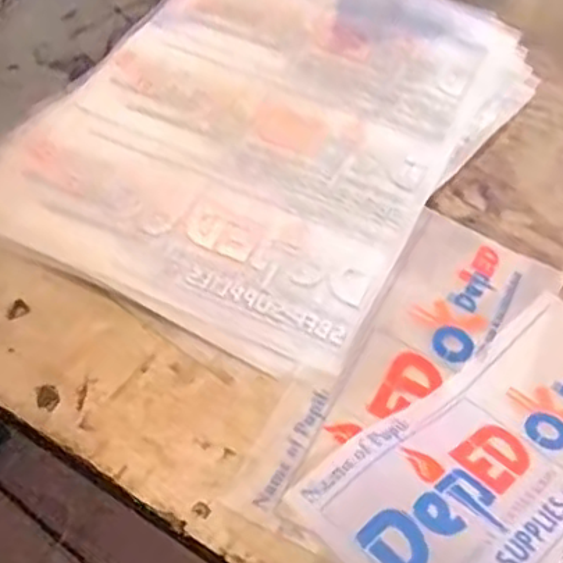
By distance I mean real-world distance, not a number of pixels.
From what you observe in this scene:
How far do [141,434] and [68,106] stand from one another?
0.263 meters

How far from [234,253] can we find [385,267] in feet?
0.314

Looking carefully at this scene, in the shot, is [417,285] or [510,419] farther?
[417,285]

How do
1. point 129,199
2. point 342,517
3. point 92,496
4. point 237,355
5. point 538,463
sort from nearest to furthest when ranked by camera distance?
point 342,517, point 538,463, point 237,355, point 129,199, point 92,496

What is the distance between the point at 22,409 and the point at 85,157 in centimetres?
18.6

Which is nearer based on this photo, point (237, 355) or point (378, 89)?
point (237, 355)

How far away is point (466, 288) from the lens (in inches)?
19.28

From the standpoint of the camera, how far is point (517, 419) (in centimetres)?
43.2

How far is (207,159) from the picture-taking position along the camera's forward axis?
53.9cm

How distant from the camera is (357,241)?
503 mm

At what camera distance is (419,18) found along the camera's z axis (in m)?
0.626

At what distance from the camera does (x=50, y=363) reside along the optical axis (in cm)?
45.3

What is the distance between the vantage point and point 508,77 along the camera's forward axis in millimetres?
598

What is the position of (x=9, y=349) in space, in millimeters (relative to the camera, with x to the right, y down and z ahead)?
(-162, 41, 458)

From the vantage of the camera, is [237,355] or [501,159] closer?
[237,355]

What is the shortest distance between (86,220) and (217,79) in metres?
0.158

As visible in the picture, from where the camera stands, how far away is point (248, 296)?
1.550ft

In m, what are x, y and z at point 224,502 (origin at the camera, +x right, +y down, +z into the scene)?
(-0.030, 0.115, 0.400)

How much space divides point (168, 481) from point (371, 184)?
246 millimetres

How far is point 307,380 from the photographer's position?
1.458ft

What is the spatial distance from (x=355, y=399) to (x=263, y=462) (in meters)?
0.065

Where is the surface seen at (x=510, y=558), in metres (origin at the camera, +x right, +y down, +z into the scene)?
(0.104, 0.125, 0.347)

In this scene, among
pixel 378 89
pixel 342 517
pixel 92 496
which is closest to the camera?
pixel 342 517
